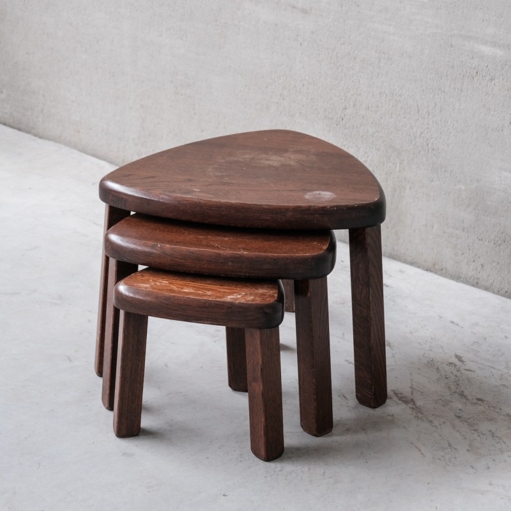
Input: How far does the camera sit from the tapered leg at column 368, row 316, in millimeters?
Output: That's 2175 millimeters.
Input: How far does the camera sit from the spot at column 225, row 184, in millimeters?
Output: That's 2099 millimeters.
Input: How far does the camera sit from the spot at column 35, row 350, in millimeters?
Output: That's 2408 millimeters.
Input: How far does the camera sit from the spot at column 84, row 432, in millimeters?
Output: That's 2133 millimeters.
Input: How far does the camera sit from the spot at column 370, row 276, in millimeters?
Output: That's 2157 millimeters.
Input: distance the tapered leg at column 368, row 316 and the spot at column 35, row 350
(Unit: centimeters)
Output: That's roughly 72 centimeters.
